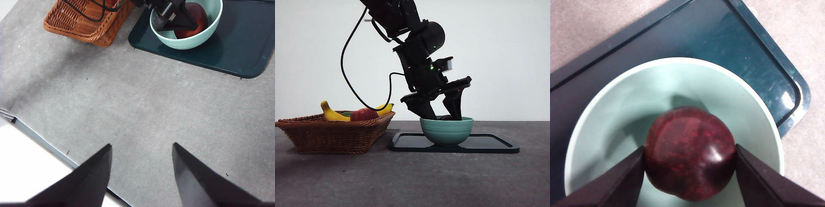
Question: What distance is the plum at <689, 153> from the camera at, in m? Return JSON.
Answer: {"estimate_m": 0.098}

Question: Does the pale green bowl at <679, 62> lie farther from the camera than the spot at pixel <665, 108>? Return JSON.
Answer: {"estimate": false}

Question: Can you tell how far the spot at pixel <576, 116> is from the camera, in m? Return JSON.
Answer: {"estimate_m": 0.154}

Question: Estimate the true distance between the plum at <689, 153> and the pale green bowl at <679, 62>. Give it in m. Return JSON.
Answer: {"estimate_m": 0.055}

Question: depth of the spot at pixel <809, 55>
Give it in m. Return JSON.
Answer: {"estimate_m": 0.209}

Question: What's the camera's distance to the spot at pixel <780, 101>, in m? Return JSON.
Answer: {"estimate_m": 0.189}

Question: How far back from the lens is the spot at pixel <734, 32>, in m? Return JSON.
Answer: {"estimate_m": 0.193}

